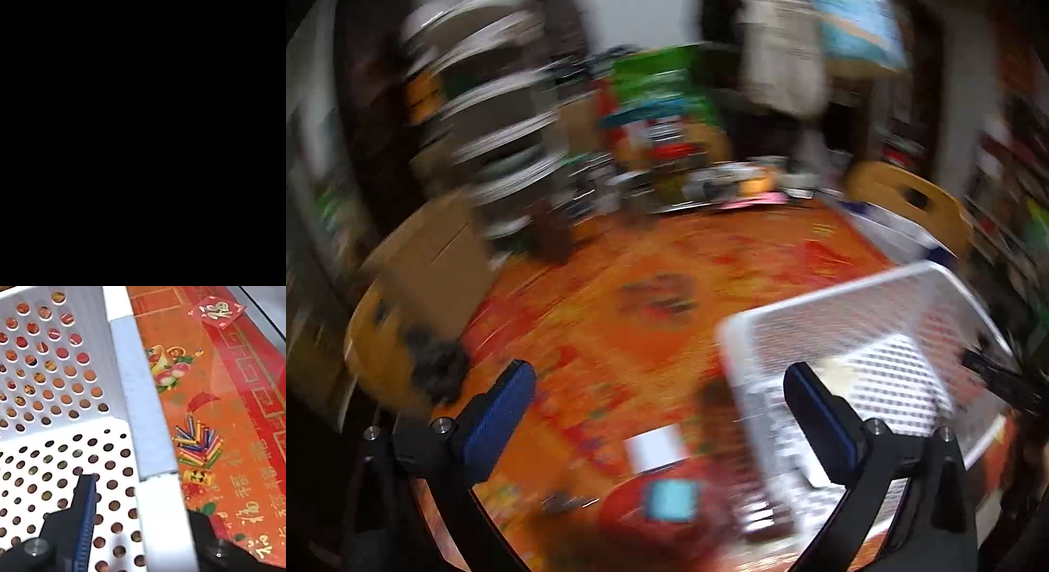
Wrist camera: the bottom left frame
Seen from the camera, the white basket at (127, 366) lies at a depth of 10 centimetres.
Seen from the camera, the surface at (38, 470) lies at a depth of 23 centimetres.
Seen from the camera, the surface at (105, 399) lies at a depth of 23 centimetres.
Seen from the camera, the surface at (190, 552) lies at a depth of 7 centimetres.
Seen from the camera, the surface at (187, 460) lies at a depth of 23 centimetres.
Seen from the camera, the surface at (129, 317) lies at a depth of 12 centimetres.
The distance from the camera to the surface at (92, 350) comes out to 20 centimetres.
The distance between the lens and the surface at (252, 463) is 22 centimetres.
